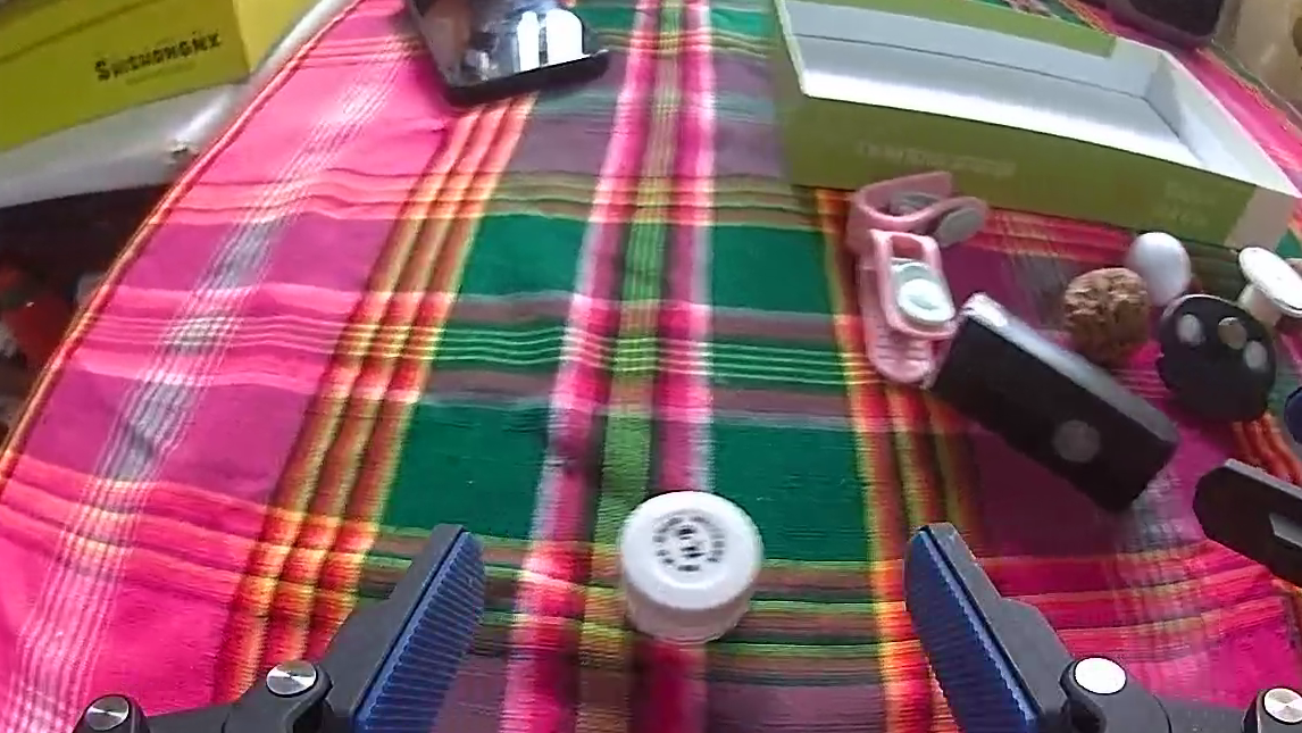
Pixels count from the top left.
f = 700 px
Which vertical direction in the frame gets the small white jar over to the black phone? up
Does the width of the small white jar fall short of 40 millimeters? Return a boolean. true
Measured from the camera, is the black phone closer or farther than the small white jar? farther
